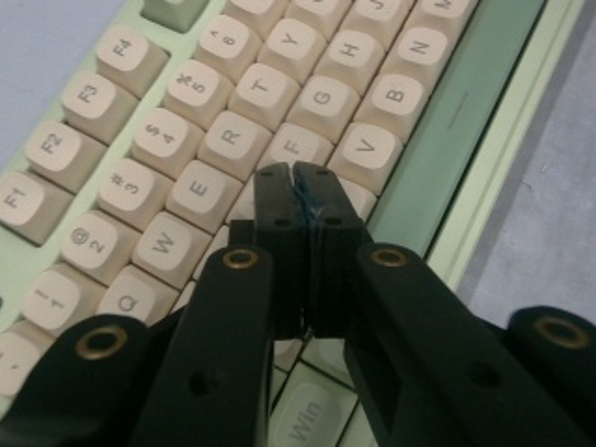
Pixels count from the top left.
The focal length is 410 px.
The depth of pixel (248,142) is 120mm.
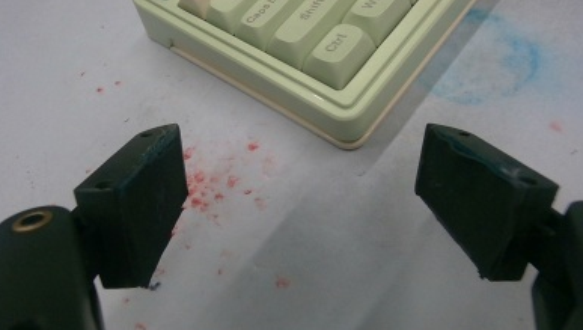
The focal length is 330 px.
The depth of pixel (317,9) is 125mm.
